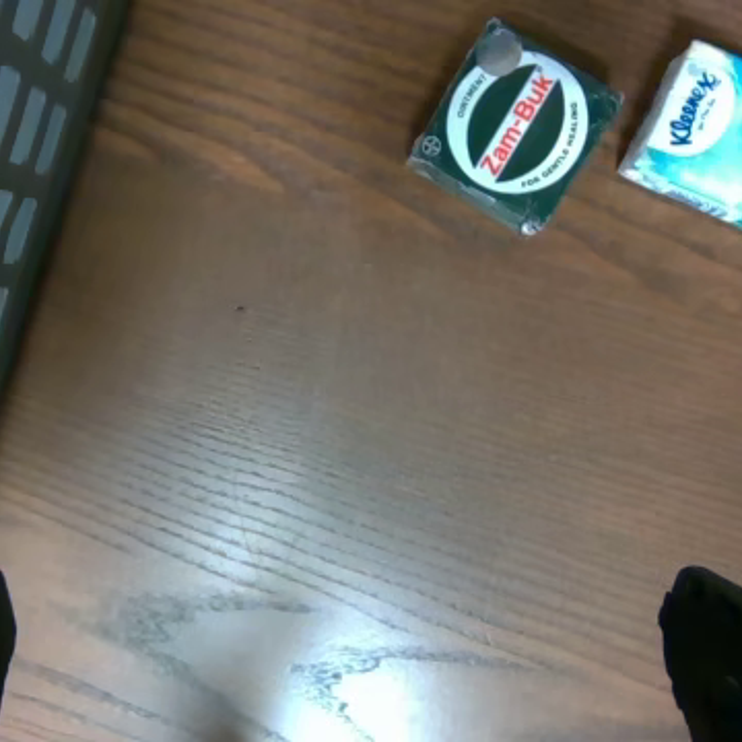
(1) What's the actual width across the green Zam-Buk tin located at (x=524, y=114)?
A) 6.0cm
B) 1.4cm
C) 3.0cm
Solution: A)
